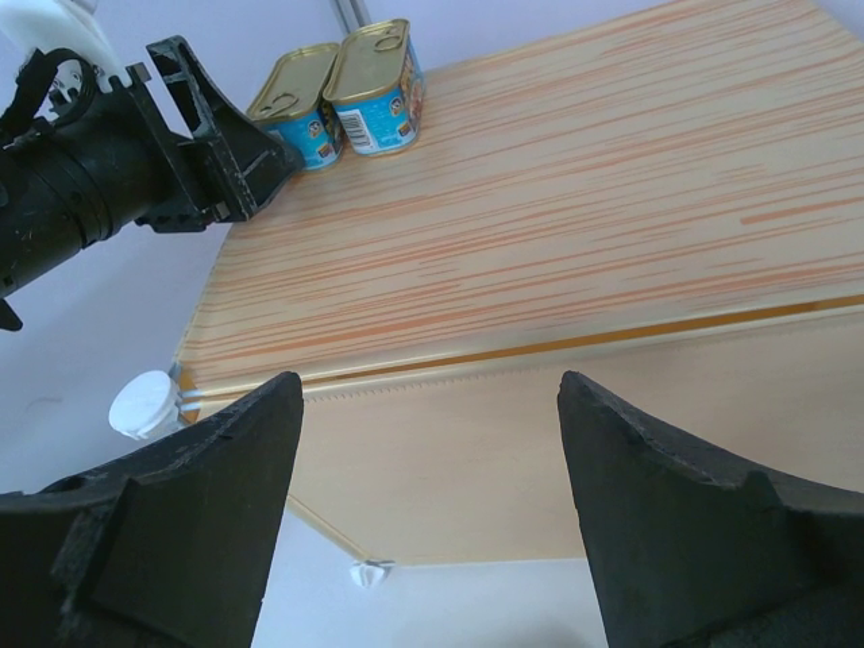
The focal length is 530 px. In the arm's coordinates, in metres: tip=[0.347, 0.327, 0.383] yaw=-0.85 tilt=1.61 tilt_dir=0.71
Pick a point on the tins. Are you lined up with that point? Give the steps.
Tins: pixel (374, 92)
Where the gripper would land if lowered straight down: (569, 635)
Gap right in the picture ~ -0.046 m
Gap up in the picture ~ 0.255 m
Picture right, in the arm's axes = (cos(yaw), sin(yaw)) = (cos(-0.85), sin(-0.85)) = (0.660, -0.751)
Picture up, in the arm's axes = (-sin(yaw), cos(yaw)) = (0.751, 0.660)
Move = gap right * picture right + gap up * picture up = -0.046 * (0.660, -0.751) + 0.255 * (0.751, 0.660) = (0.161, 0.203) m
New position = tip + move = (0.347, 0.327) + (0.161, 0.203) = (0.508, 0.530) m
Distance to move = sqrt(0.161**2 + 0.203**2) = 0.259 m
Lined up (within 0.02 m)? 0.259 >= 0.02, so no
